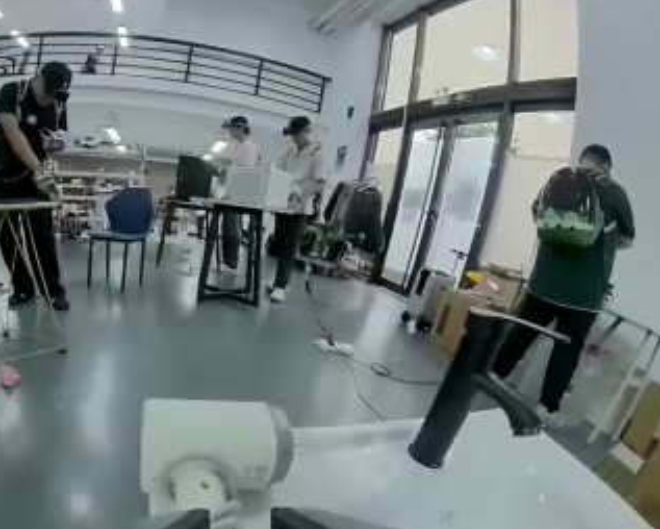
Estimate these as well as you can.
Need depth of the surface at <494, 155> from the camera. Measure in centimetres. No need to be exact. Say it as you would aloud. three hundred fifty-three centimetres
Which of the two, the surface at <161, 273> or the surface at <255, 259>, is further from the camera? the surface at <161, 273>
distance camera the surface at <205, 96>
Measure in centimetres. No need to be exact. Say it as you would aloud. five hundred four centimetres
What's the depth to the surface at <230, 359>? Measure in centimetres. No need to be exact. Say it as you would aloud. one hundred thirty-nine centimetres
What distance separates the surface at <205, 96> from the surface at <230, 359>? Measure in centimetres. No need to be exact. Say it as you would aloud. five hundred eighteen centimetres
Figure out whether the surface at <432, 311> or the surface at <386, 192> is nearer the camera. the surface at <432, 311>
